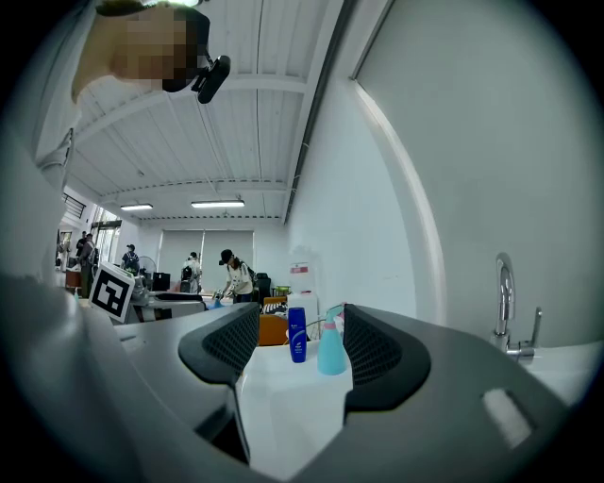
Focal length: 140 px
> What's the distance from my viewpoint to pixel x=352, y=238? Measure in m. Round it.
roughly 0.76 m
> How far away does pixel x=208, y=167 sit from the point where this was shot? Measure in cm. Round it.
roughly 206 cm
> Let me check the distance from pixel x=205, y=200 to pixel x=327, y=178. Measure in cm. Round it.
roughly 328 cm
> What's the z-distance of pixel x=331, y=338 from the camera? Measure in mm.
roughly 322 mm
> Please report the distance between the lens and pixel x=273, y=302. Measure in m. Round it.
roughly 2.94 m
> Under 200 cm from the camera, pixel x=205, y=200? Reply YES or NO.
NO
